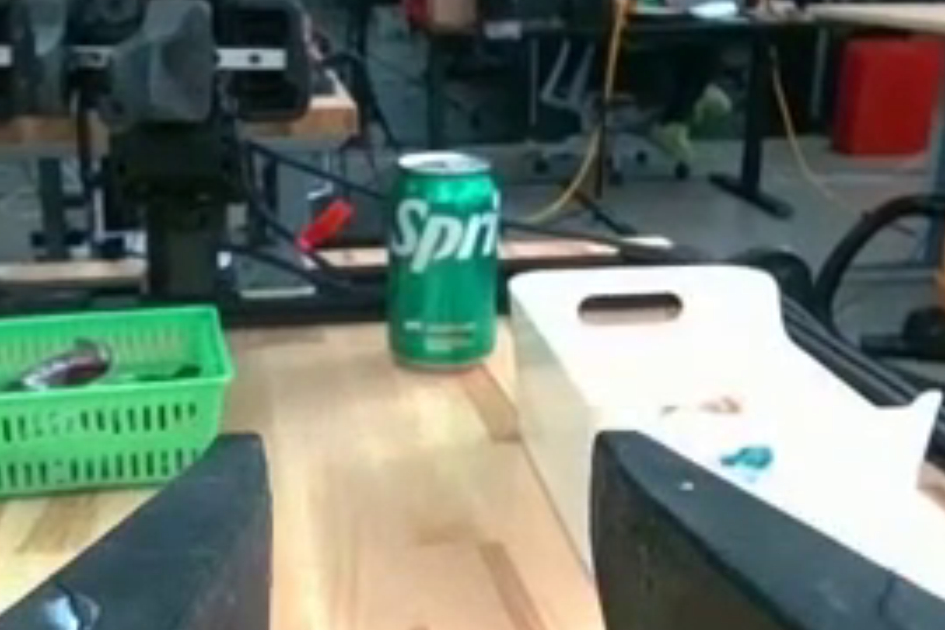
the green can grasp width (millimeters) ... 61
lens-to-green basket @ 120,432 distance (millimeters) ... 526
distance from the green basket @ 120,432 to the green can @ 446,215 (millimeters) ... 227
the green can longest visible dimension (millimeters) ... 124
